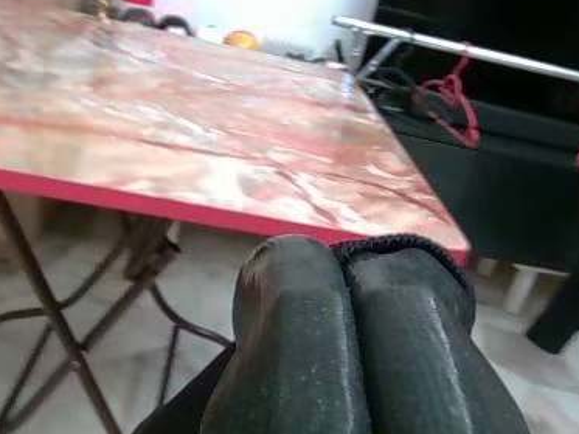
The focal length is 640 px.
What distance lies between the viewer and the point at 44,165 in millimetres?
545

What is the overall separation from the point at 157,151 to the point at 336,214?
191 millimetres

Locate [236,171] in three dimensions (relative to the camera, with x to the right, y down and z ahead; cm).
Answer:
(-5.2, -4.6, 62.5)

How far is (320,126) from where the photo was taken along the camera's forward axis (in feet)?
2.755

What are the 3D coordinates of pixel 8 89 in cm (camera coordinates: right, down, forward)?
(-31.3, -14.3, 70.5)

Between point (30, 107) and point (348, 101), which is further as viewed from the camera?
point (348, 101)

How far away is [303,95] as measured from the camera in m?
0.987

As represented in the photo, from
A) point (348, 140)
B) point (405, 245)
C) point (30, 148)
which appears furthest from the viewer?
point (348, 140)

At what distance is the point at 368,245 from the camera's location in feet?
0.336

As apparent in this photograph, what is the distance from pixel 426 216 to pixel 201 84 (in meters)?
0.438

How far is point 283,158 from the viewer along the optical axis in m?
0.686

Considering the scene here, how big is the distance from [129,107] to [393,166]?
0.318 meters

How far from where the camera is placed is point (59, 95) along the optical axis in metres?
0.726

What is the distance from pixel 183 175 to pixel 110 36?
2.011ft

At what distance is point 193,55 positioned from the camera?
1.092 meters

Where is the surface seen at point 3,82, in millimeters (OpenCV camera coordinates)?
(-328, -154, 725)

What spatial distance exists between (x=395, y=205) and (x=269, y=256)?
1.805 ft

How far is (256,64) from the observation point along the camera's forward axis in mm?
1148

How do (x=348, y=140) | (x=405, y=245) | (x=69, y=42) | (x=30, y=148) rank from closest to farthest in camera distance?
(x=405, y=245) < (x=30, y=148) < (x=348, y=140) < (x=69, y=42)

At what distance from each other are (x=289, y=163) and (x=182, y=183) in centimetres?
14.6

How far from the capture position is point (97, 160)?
575mm

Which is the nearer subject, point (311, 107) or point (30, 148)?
point (30, 148)

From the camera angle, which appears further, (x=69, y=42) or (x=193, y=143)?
(x=69, y=42)
